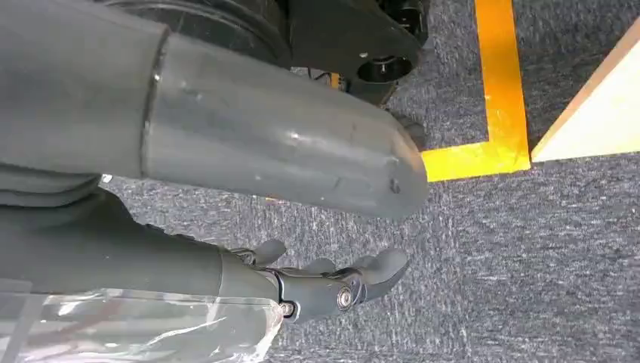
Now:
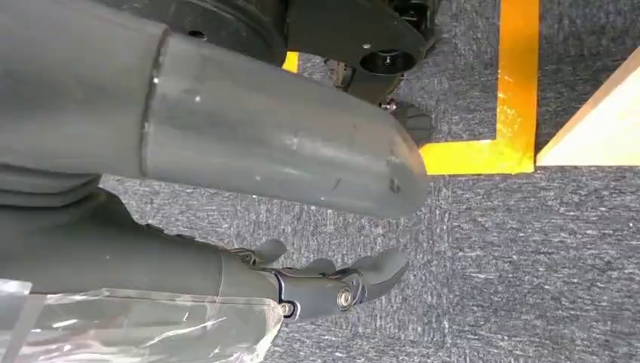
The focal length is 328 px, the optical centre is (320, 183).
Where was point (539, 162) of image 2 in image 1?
[534, 158]
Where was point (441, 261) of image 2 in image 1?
[450, 267]
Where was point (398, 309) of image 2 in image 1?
[413, 322]
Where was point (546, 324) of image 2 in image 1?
[565, 320]
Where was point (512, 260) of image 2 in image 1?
[521, 259]
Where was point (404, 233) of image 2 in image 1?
[410, 243]
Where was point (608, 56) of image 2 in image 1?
[585, 51]
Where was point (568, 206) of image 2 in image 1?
[569, 199]
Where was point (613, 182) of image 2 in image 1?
[609, 171]
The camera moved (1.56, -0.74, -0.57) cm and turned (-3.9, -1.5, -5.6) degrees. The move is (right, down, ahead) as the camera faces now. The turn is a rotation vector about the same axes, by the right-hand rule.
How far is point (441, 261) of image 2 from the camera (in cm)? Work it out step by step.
Same point in image 1: (450, 267)
Lens distortion: small
With the camera's turn undone = (450, 267) rotated by (3.9, 1.5, 5.6) degrees = (450, 257)
Disparity in x = 450 - 441 = 9 px, too small to triangulate
Depth by eye ~ 59.1 cm
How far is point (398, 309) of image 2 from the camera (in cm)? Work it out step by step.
Same point in image 1: (413, 322)
Lens distortion: small
With the camera's turn undone = (413, 322) rotated by (3.9, 1.5, 5.6) degrees = (407, 306)
Disparity in x = 407 - 398 = 9 px, too small to triangulate
Depth by eye ~ 61.0 cm
